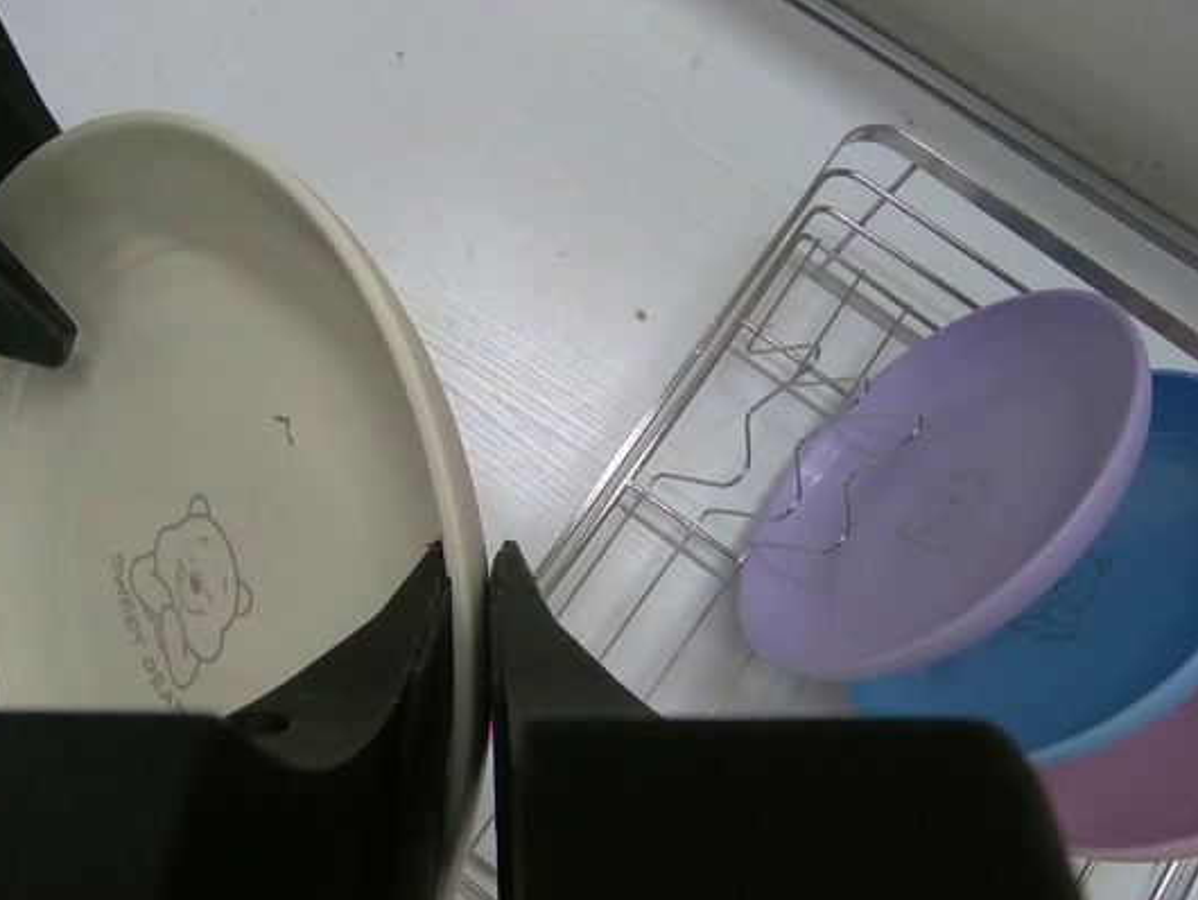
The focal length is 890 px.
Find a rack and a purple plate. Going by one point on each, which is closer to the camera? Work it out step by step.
Rack: at (893, 245), depth ~ 50.4 cm
Purple plate: at (939, 505), depth ~ 37.7 cm
Depths: 37.7 < 50.4
Closer to the camera: purple plate
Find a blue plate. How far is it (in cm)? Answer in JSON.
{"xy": [1135, 629], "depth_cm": 32.7}
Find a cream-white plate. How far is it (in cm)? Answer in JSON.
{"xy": [145, 528], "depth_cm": 20.2}
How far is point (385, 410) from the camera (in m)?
0.161
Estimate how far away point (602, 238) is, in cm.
49.8
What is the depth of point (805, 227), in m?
0.504
